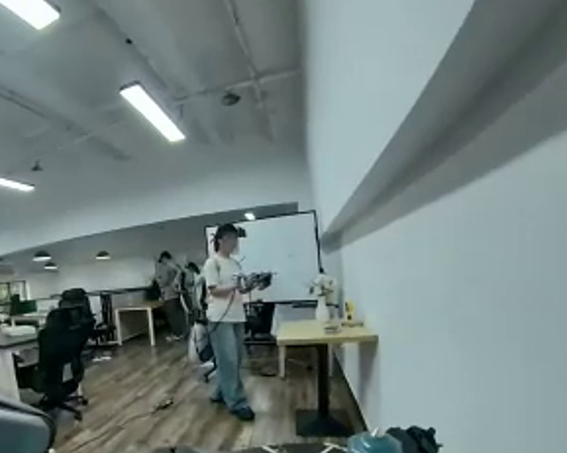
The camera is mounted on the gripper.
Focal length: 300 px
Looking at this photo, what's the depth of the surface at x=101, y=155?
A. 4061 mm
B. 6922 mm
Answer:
A. 4061 mm
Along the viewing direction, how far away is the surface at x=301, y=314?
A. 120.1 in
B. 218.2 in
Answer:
A. 120.1 in
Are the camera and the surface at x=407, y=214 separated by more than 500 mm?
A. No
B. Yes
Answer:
B. Yes
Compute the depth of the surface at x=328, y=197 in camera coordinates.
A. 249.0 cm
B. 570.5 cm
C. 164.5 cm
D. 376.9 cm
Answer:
A. 249.0 cm
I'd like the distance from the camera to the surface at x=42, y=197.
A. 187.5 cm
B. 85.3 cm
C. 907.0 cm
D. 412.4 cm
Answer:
D. 412.4 cm
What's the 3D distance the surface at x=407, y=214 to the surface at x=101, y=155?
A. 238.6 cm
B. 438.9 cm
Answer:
B. 438.9 cm
